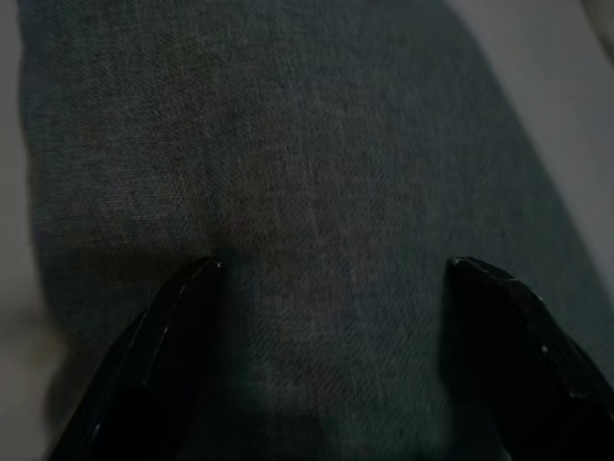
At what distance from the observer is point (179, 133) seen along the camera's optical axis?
107 millimetres

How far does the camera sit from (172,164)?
0.106 metres

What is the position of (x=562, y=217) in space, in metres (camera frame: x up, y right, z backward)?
(0.004, 0.095, -0.148)

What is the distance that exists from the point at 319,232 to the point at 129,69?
70 mm

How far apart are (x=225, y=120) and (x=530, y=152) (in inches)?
4.69

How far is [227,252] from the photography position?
10.0cm

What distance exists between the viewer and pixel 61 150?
0.108 m

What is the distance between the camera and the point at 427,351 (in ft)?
0.319

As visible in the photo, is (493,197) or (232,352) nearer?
(232,352)

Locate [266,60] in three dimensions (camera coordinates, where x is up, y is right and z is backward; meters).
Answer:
(0.045, -0.012, -0.105)

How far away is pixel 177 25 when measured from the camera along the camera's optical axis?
0.107 meters

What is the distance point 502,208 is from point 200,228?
9.8 centimetres

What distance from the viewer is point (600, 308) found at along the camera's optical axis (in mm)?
140

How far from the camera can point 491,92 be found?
156mm

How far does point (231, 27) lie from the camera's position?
4.19 inches

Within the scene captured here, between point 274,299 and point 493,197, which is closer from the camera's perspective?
point 274,299

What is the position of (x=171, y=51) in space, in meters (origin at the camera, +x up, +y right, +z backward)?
(0.048, -0.038, -0.107)

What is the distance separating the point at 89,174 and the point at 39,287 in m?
0.033

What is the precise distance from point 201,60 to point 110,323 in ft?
0.244

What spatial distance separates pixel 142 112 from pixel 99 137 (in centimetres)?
1.4
